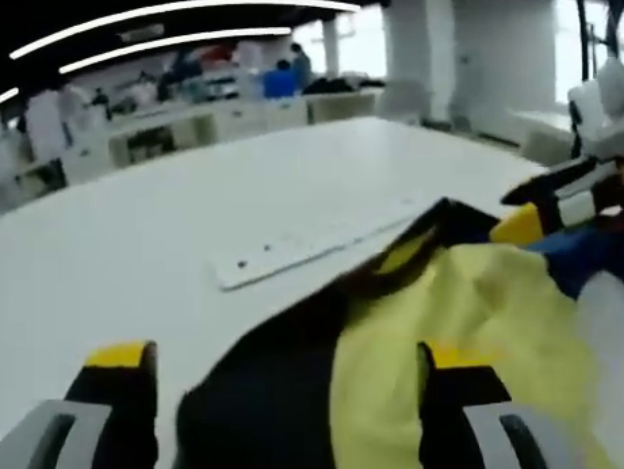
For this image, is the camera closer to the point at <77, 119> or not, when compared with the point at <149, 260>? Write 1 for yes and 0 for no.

0

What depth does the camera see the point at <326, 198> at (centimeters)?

Approx. 39.4cm.

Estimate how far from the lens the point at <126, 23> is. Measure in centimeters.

Approx. 324.4cm.

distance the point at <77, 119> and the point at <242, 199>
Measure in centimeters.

Approx. 179.4cm.

